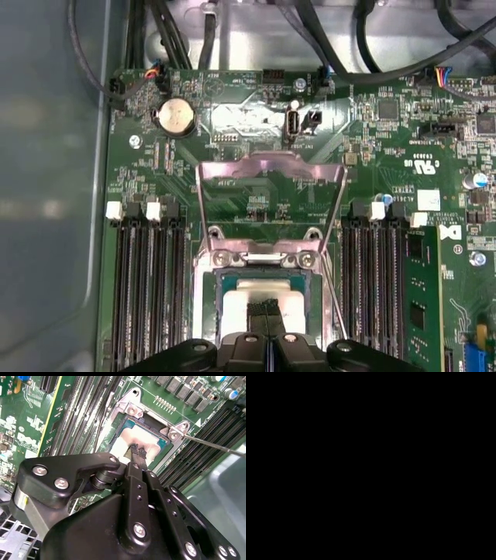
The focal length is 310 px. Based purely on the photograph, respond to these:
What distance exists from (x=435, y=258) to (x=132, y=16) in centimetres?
22.6

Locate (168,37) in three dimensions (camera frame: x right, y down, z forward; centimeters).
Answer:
(-4.9, -9.5, 19.2)

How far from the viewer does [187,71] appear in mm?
182

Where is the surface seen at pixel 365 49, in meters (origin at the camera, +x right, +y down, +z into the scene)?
(0.072, -0.085, 0.186)

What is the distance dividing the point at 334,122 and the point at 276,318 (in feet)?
0.37

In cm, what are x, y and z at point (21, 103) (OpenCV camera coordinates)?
(-8.3, -3.2, 11.2)

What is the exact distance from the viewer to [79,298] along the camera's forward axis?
0.15 metres

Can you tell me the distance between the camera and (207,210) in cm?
17.4

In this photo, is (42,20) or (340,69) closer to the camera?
(42,20)

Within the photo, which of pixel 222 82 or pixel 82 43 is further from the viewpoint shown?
pixel 222 82

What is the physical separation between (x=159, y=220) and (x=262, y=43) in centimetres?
13.0

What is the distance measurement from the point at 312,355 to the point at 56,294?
0.11 m

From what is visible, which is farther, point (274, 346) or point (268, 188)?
point (268, 188)

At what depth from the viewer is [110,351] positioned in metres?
0.17

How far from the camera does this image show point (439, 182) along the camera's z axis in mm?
176

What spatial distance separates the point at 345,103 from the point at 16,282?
179 millimetres

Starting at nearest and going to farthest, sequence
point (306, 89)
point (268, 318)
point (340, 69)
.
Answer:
point (268, 318), point (340, 69), point (306, 89)

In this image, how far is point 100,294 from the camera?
16.7 cm

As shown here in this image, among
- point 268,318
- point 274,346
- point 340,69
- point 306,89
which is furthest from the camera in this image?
point 306,89

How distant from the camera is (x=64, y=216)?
140 millimetres

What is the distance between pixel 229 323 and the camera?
0.524 feet

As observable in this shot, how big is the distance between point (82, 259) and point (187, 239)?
0.176 ft

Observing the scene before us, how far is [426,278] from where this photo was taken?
0.15 m
